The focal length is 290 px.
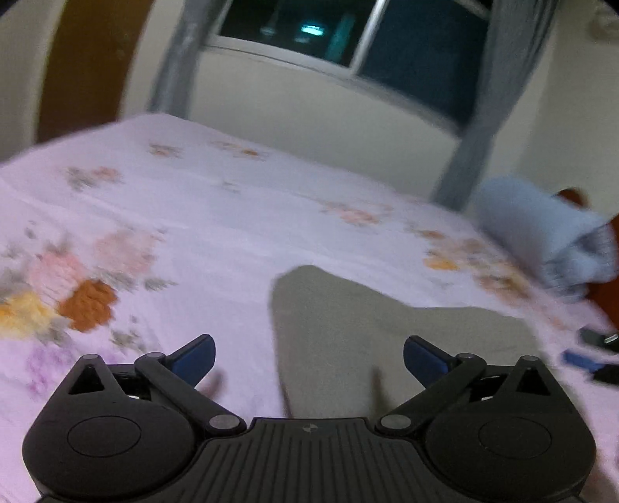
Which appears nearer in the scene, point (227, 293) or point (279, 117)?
point (227, 293)

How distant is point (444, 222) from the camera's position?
3.292 ft

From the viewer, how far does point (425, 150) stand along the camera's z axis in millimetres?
1542

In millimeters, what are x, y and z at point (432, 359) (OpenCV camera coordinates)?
(51, 45, 108)

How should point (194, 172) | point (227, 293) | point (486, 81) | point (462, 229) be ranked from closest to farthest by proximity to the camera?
point (227, 293) < point (194, 172) < point (462, 229) < point (486, 81)

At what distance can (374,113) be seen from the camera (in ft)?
4.75

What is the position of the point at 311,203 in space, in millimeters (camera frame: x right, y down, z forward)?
(4, -111, 671)

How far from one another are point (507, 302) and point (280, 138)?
4.341 feet

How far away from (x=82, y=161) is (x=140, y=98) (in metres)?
1.12

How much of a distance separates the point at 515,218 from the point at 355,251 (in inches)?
28.84

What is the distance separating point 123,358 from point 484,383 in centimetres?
26.1

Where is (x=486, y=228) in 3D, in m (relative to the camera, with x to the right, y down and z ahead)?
(0.729, -0.104, 1.039)

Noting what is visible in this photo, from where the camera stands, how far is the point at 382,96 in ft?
4.64

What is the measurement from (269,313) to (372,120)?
1.45m

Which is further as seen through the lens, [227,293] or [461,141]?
[461,141]

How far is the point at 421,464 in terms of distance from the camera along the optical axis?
4.4cm

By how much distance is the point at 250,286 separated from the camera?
345mm

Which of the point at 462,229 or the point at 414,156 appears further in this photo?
the point at 414,156

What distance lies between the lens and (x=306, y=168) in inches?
39.16

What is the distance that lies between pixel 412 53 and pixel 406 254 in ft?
4.62

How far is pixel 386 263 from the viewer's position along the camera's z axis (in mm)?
519

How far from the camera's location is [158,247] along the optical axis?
0.35m

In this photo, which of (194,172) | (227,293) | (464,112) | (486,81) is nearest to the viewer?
(227,293)
